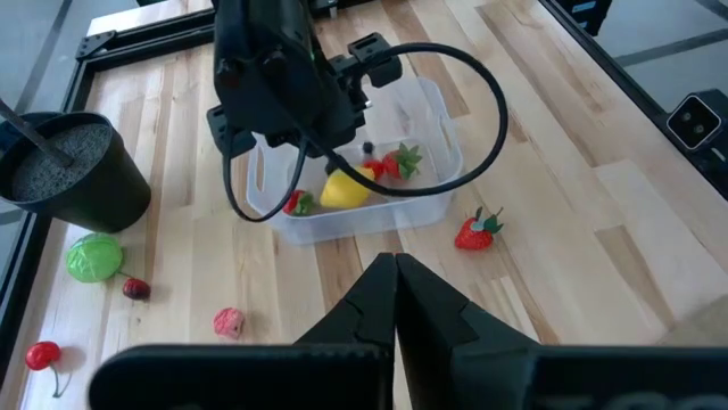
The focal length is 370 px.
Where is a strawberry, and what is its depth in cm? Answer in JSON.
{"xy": [473, 239], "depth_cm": 34.5}
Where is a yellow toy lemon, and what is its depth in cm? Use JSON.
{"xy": [345, 195], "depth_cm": 37.2}
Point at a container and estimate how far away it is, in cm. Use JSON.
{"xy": [407, 119], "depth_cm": 45.2}
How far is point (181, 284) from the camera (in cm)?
37.0
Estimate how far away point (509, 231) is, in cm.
35.7
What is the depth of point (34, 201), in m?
0.343
